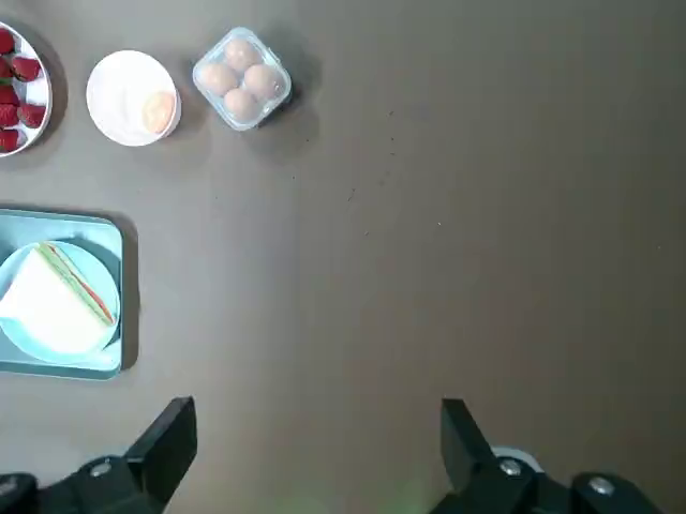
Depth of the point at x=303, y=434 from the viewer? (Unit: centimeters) The camera is 65.3 centimeters from the point at x=303, y=434.
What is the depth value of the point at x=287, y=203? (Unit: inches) That's 23.6 inches.
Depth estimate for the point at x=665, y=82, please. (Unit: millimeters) Depth: 561 millimeters.
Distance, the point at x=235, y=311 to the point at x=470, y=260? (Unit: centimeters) Around 35.6 centimeters.
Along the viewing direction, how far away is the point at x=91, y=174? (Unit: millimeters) It's 597 millimeters away.
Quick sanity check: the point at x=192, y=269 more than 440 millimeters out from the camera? yes
